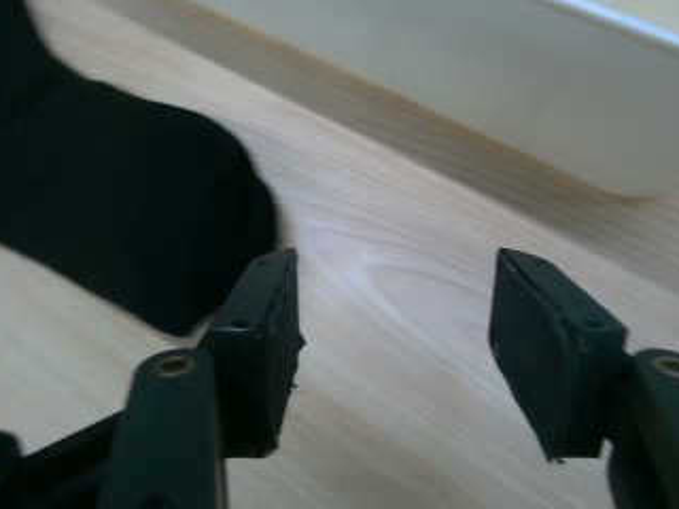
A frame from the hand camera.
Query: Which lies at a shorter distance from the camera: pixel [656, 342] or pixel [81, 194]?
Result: Pixel [656, 342].
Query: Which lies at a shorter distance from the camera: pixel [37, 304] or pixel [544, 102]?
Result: Pixel [544, 102].
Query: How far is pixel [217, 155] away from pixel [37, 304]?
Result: Approx. 0.094 m.
